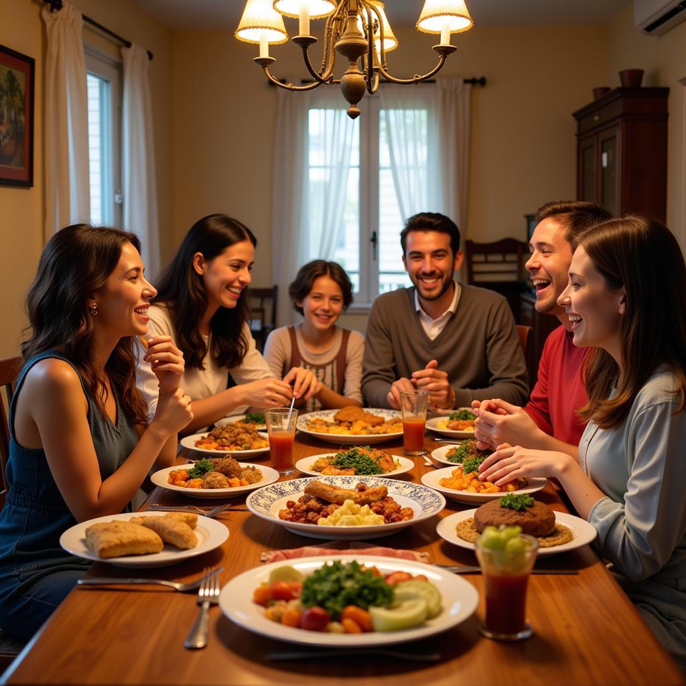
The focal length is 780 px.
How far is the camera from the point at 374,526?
4.52 feet

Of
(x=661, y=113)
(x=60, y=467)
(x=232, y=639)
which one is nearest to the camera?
(x=232, y=639)

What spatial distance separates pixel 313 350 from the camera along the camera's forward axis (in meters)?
3.37

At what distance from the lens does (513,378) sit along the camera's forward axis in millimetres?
3047

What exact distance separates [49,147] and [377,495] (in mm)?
3346

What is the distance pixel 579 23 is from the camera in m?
6.30

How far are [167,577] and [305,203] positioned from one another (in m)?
5.48

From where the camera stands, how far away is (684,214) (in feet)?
15.6

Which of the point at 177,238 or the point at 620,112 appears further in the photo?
the point at 177,238

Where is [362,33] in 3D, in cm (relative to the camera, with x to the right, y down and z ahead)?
(5, -82, 205)

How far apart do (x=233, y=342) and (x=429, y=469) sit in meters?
1.15

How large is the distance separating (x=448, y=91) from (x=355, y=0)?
4.53 m

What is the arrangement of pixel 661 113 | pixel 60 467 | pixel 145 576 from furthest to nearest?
pixel 661 113
pixel 60 467
pixel 145 576

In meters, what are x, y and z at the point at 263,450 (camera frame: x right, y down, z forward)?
(-0.21, 0.29, 2.06)

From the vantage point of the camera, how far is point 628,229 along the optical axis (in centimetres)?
156

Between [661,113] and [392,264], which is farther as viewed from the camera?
[392,264]

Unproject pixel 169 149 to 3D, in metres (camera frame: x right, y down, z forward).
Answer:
(-1.47, -1.65, 6.60)

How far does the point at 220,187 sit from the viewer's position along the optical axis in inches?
264

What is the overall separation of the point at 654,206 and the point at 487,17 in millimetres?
2160

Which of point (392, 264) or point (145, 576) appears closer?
point (145, 576)

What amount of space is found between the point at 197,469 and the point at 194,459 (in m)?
0.36

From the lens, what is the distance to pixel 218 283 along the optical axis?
279 cm

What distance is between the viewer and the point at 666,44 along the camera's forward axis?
4.98 metres
